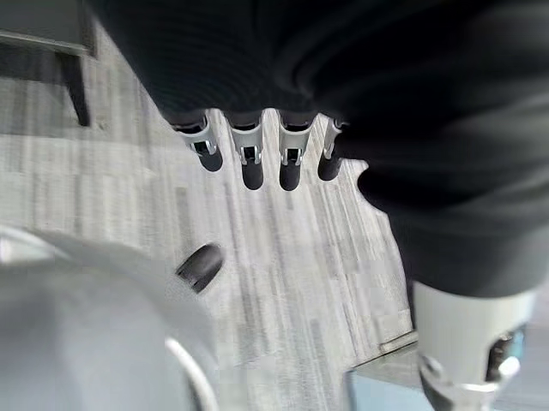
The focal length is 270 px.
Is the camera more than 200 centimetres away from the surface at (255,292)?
no

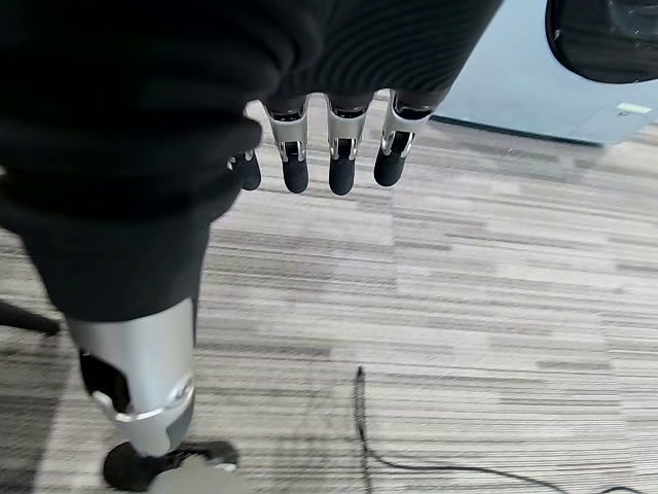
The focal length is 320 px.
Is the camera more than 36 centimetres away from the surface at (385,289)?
yes

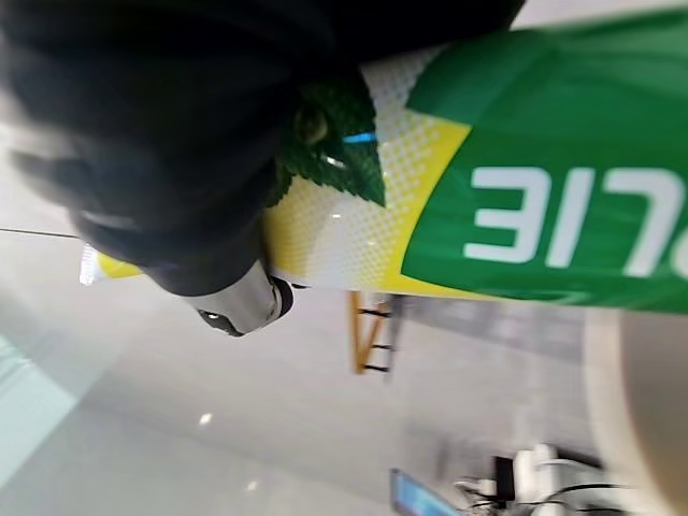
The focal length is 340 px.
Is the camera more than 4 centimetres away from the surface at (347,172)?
yes

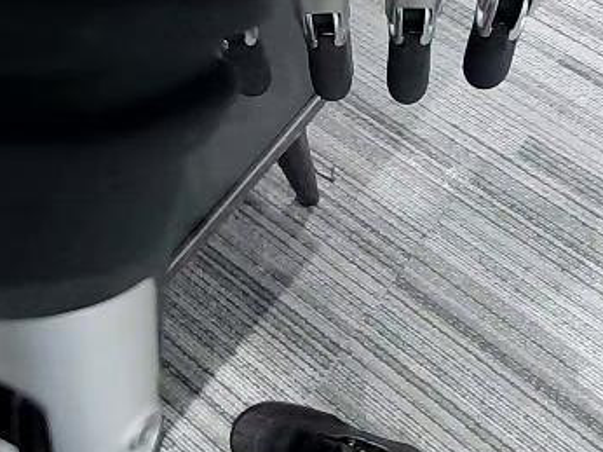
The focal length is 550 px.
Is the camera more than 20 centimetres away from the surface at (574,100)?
yes

